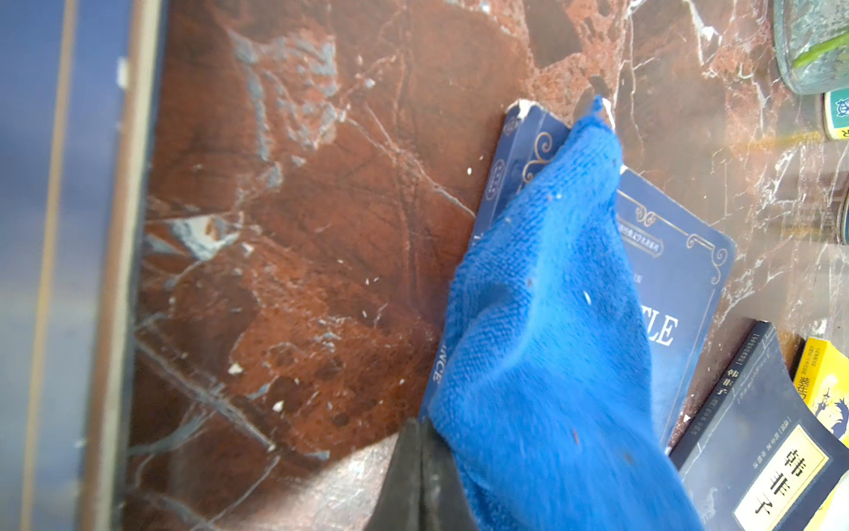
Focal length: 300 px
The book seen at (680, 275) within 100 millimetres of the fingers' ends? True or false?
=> false
